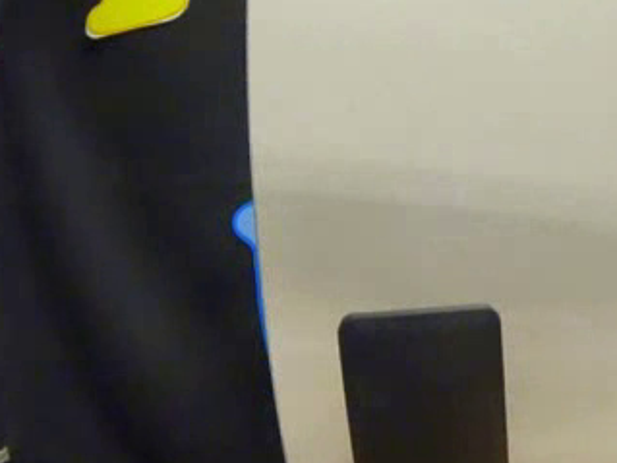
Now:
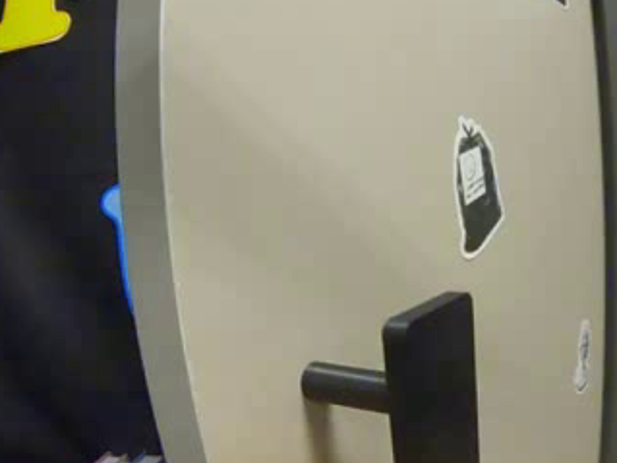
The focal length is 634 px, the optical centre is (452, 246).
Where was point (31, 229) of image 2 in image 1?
[143, 250]
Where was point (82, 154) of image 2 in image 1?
[203, 159]
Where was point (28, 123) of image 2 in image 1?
[135, 121]
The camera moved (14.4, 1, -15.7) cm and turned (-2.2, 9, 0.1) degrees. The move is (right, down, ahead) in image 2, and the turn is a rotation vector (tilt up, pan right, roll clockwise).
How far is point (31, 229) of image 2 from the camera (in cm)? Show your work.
Same point in image 1: (143, 250)
Lens distortion: too large to triangulate
Depth by eye: about 80.3 cm
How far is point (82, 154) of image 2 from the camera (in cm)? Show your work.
Same point in image 1: (203, 159)
Lens distortion: too large to triangulate
Depth by eye: about 80.3 cm
